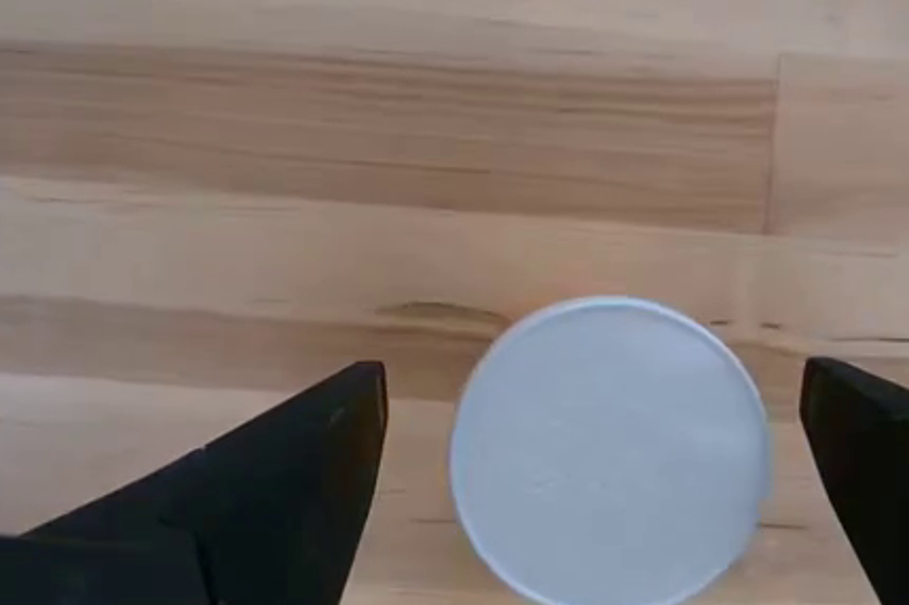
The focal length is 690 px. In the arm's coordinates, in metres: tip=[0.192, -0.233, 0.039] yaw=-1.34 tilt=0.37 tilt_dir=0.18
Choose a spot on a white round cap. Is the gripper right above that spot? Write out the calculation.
White round cap: at (611, 457)
Going straight down, the gripper lands at: (605, 383)
Error right in the image ≈ -0.001 m
Error up in the image ≈ -0.008 m
Image right, in the arm's axes = (cos(yaw), sin(yaw)) = (cos(-1.34), sin(-1.34)) = (0.229, -0.973)
Image up, in the arm's axes = (-sin(yaw), cos(yaw)) = (0.973, 0.229)
Move = error right × image right + error up × image up = -0.001 × (0.229, -0.973) + (-0.008) × (0.973, 0.229) = (-0.008, -0.001) m
Goal = tip + move = (0.192, -0.233) + (-0.008, -0.001) = (0.184, -0.234) m
Distance to move = √((-0.008)² + (-0.001)²) = 0.008 m
Lined up (within 0.02 m)? 0.008 < 0.02, so yes
